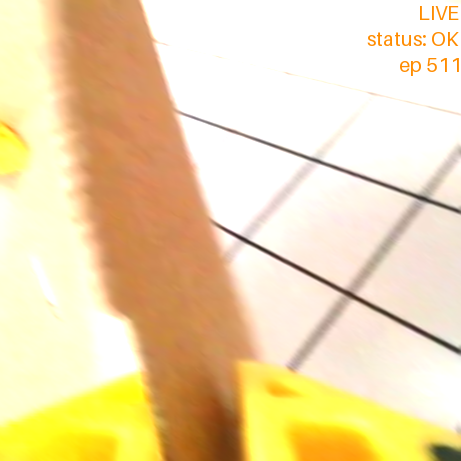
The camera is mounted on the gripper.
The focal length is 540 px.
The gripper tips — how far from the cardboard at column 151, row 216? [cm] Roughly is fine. 3cm
